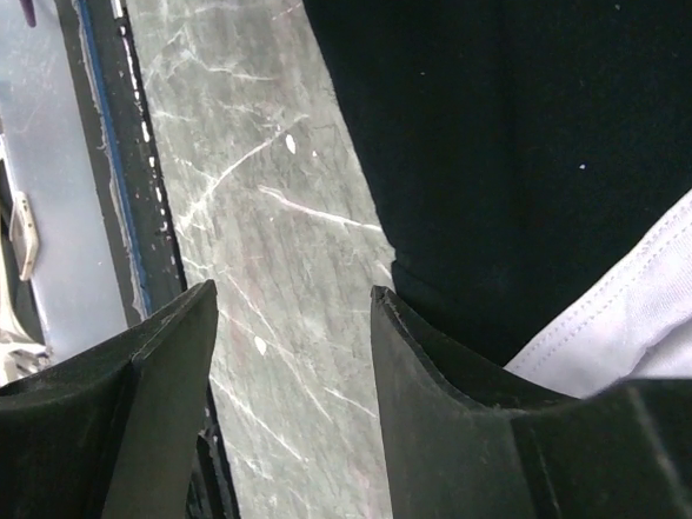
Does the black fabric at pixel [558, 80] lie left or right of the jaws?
right
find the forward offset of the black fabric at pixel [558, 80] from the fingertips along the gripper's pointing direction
2.0 centimeters
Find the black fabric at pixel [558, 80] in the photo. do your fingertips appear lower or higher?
lower
